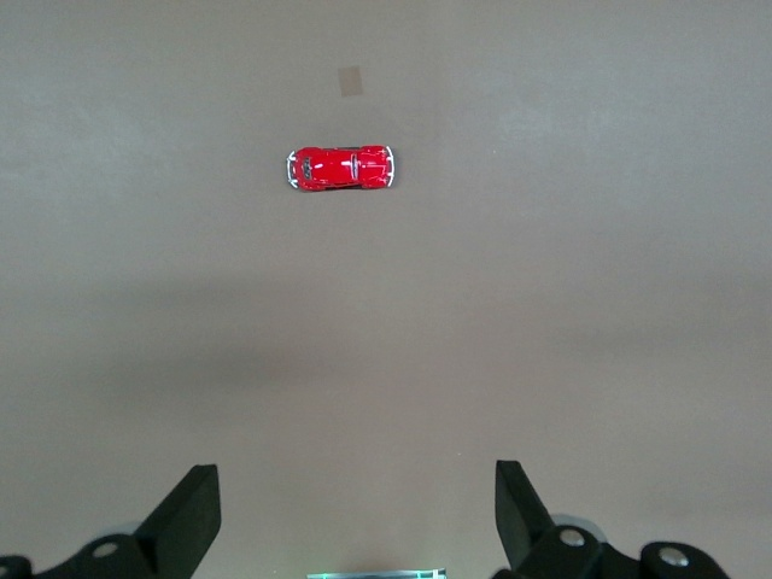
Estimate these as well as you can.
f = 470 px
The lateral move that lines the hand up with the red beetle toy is 4.4cm left.
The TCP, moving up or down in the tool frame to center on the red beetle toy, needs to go 16.8cm up.
